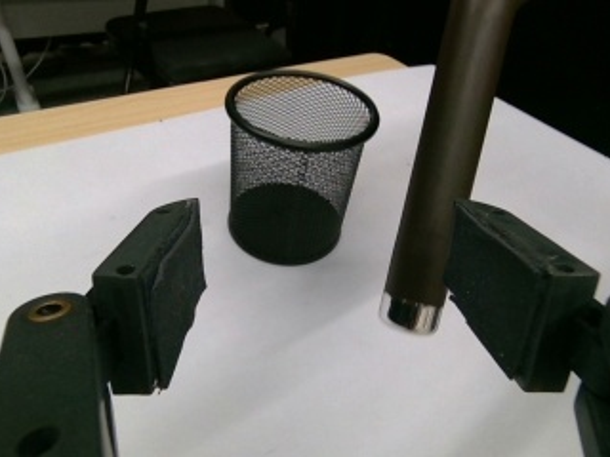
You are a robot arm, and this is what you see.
What distance is the surface at <100, 225> from the camera at, in centimeters?
=> 28.5
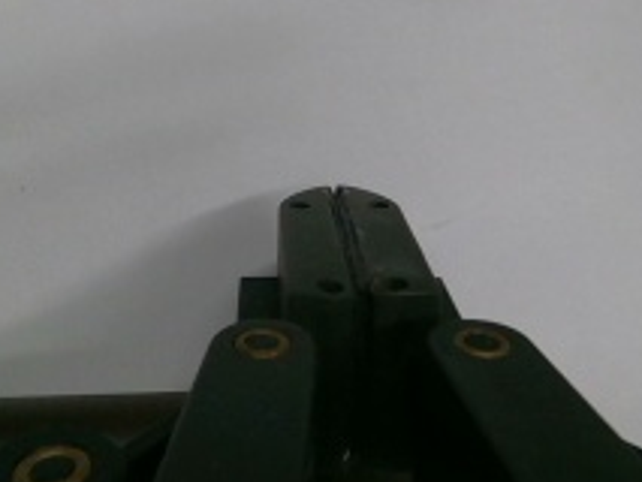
What distance is the surface at <423, 263> from the camera at, in centimeters?
=> 8.4
